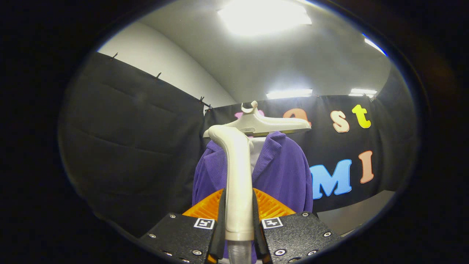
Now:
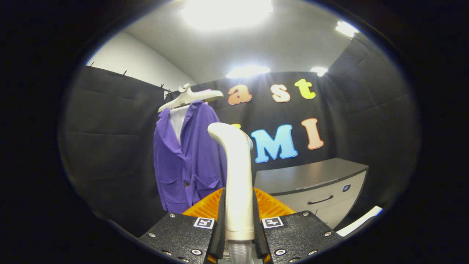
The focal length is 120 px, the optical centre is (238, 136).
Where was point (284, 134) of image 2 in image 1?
[343, 170]
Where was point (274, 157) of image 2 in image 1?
[328, 194]
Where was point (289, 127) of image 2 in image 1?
[349, 161]
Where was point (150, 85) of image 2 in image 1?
[187, 96]
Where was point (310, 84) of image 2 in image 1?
[365, 111]
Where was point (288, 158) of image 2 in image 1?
[341, 194]
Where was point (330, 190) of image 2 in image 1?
out of view
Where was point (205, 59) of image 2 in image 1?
[247, 75]
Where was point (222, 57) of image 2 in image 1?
[265, 74]
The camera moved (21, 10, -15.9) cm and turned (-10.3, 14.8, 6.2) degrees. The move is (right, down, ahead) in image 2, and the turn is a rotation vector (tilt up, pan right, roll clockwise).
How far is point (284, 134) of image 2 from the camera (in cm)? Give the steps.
Match in image 1: (343, 170)
Lens distortion: too large to triangulate
Estimated depth ≈ 95.0 cm
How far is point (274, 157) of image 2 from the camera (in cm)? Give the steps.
Match in image 1: (328, 194)
Lens distortion: too large to triangulate
Estimated depth ≈ 93.5 cm
